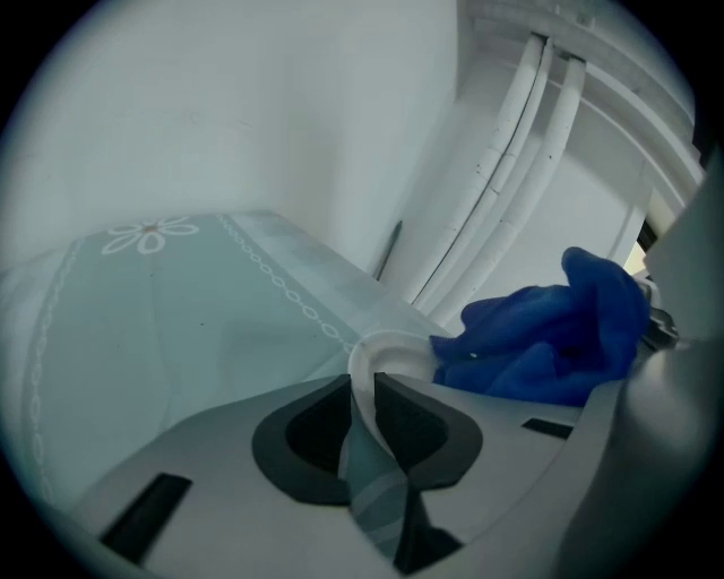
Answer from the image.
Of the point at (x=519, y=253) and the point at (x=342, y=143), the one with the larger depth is the point at (x=519, y=253).
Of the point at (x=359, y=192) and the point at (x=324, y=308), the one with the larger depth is the point at (x=359, y=192).
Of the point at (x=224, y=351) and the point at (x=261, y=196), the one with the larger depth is the point at (x=261, y=196).
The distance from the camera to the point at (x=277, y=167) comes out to 31 cm.
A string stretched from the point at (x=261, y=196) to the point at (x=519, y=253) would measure 86 cm.
